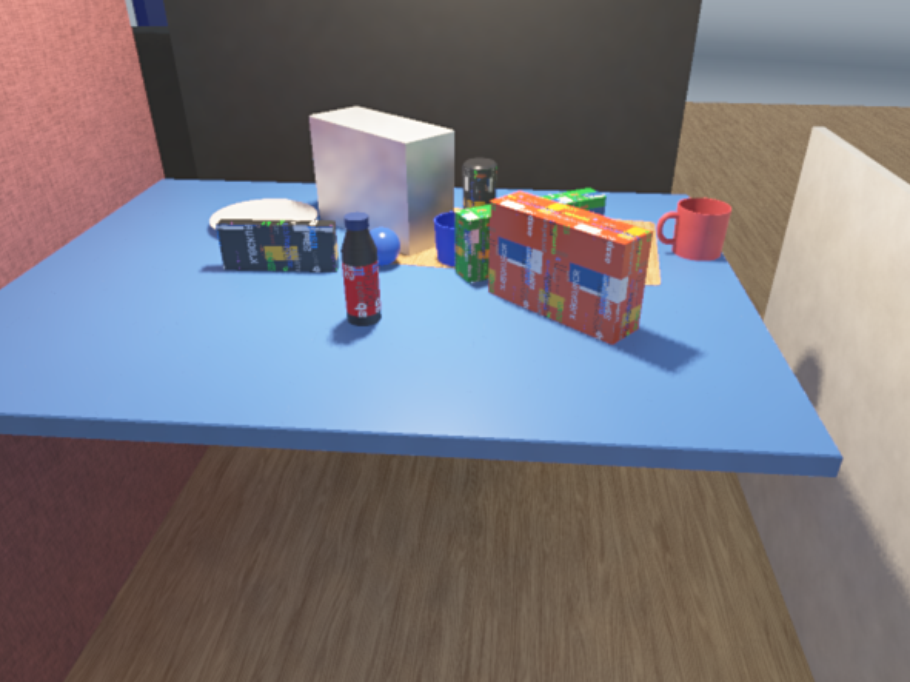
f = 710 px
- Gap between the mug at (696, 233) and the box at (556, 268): 23 cm
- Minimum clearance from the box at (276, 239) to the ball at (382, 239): 4 cm
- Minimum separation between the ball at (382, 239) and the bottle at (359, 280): 13 cm
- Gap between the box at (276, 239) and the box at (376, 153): 10 cm
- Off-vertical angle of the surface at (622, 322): 0°
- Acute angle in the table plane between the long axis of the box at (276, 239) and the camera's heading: 87°
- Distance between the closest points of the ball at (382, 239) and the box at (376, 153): 2 cm
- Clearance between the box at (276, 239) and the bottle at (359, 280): 13 cm
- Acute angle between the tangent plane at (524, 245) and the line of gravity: 0°
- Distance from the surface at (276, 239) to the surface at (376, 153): 20 cm
